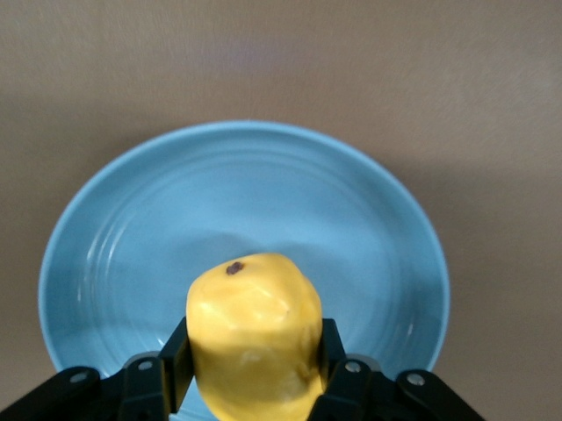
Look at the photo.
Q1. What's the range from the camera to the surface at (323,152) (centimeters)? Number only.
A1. 14.9

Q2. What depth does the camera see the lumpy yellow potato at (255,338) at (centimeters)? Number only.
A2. 12.8

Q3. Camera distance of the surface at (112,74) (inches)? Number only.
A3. 6.0

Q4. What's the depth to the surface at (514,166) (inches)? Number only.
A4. 6.8

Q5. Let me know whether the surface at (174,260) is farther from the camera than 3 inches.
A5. yes

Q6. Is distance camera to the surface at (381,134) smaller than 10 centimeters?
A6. no

